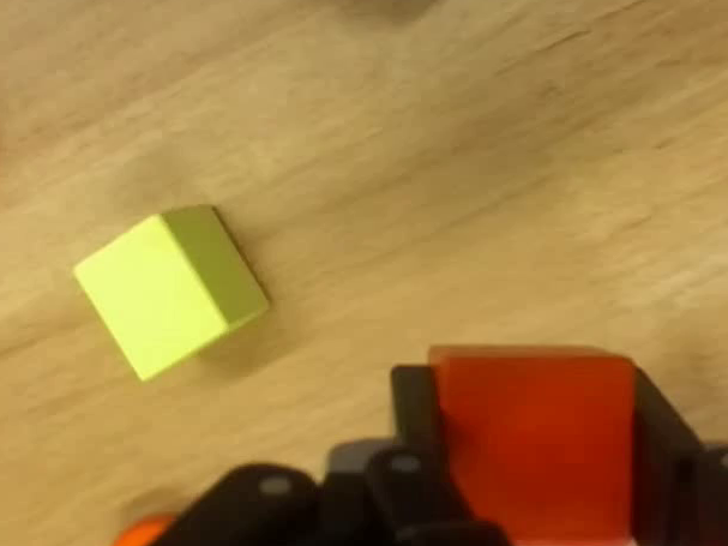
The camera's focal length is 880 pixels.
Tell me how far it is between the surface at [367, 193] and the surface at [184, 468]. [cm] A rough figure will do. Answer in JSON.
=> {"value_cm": 10}
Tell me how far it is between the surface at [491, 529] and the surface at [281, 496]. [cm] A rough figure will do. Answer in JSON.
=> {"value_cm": 3}
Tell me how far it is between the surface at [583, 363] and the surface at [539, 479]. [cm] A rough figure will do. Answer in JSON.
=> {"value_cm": 2}
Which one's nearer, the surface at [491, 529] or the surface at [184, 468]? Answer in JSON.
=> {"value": "surface at [491, 529]"}
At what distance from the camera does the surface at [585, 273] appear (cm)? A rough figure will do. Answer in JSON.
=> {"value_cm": 23}
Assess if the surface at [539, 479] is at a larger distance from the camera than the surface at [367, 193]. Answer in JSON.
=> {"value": false}
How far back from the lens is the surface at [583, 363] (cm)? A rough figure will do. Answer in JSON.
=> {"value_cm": 15}
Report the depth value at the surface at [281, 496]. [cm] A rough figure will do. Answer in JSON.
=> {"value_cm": 11}
